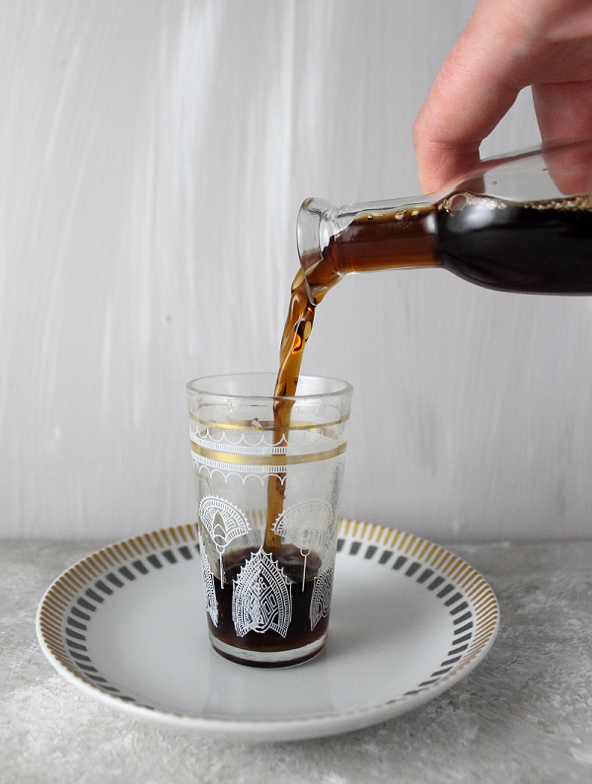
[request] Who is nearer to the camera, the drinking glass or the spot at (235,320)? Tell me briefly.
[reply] The drinking glass, it seems.
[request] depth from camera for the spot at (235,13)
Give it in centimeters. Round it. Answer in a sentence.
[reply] The camera is 47 centimeters from the spot at (235,13).
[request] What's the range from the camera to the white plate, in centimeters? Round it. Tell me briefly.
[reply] Somewhere near 37 centimeters.
